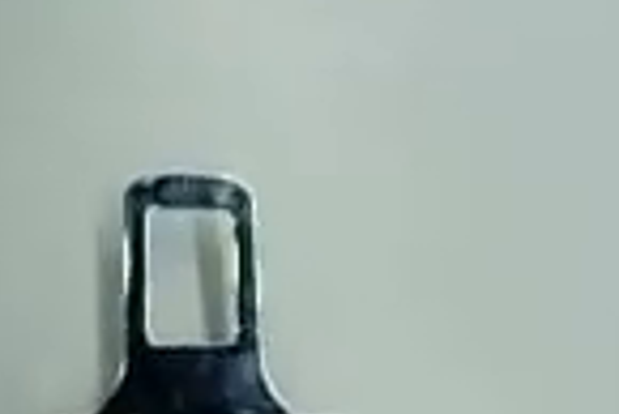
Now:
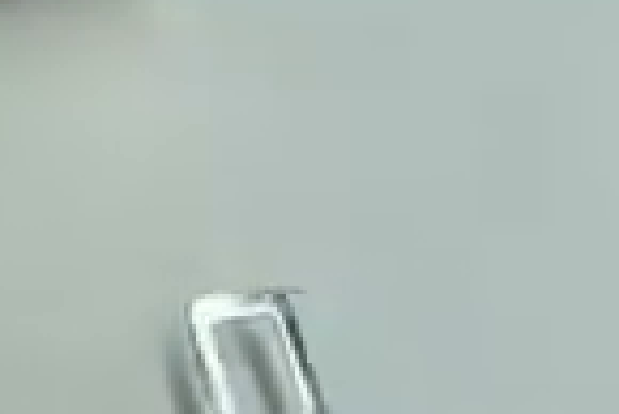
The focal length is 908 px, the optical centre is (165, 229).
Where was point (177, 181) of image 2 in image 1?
[154, 68]
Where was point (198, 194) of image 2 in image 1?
[176, 88]
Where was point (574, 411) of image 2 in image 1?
out of view
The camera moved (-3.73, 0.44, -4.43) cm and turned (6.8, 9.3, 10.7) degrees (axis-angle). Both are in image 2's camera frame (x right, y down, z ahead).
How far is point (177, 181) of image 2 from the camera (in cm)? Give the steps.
In image 1: (154, 68)
Lens distortion: small
Corrected for the turn = (154, 68) rotated by (-6.8, -9.3, -10.7) degrees = (-13, 194)
Parallax in x = -13 − 177 = -190 px
Pixels from centre = -13 − 165 = -178 px
Depth = (focal length × move right − pixels from centre × move ahead) ÷ parallax = (908 × (-3.73) − (-178) × (-4.43)) ÷ (-190) = (-3386.84 − 788.54) ÷ (-190) = -4175.38 ÷ (-190) = 22.0 cm
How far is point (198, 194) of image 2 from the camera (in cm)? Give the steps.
In image 1: (176, 88)
Lens distortion: small
Corrected for the turn = (176, 88) rotated by (-6.8, -9.3, -10.7) degrees = (12, 210)
Parallax in x = 12 − 198 = -186 px
Pixels from centre = 12 − 165 = -153 px
Depth = (focal length × move right − pixels from centre × move ahead) ÷ parallax = (908 × (-3.73) − (-153) × (-4.43)) ÷ (-186) = (-3386.84 − 677.79) ÷ (-186) = -4064.63 ÷ (-186) = 21.9 cm
